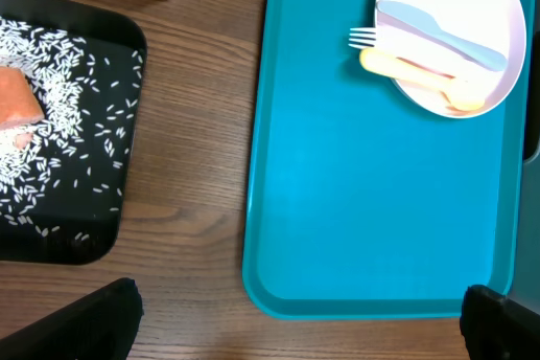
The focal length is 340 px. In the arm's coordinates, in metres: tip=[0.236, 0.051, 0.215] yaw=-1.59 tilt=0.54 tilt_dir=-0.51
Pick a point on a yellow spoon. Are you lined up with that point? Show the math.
Yellow spoon: pixel (464, 93)
Where the gripper would land: (234, 215)
Gap right in the picture ≈ 0.241 m
Gap up in the picture ≈ 0.130 m
Picture right, in the arm's axes = (cos(yaw), sin(yaw)) = (cos(-1.59), sin(-1.59)) = (-0.019, -1.000)
Picture up, in the arm's axes = (-sin(yaw), cos(yaw)) = (1.000, -0.019)
Move = gap right · picture right + gap up · picture up = 0.241 · (-0.019, -1.000) + 0.130 · (1.000, -0.019) = (0.125, -0.243) m
New position = tip + move = (0.236, 0.051) + (0.125, -0.243) = (0.361, -0.192) m
Length of the move = √(0.125² + (-0.243)²) = 0.273 m
Lined up (within 0.02 m)? 0.273 ≥ 0.02, so no
